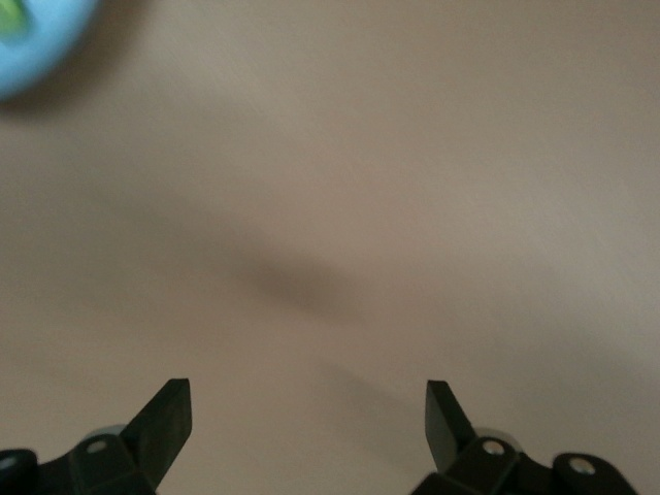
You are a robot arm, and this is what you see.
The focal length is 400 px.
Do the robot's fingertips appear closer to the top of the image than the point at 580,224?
no

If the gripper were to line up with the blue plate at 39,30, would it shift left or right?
left

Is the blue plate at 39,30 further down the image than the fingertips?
no

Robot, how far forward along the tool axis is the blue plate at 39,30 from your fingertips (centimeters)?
6.3

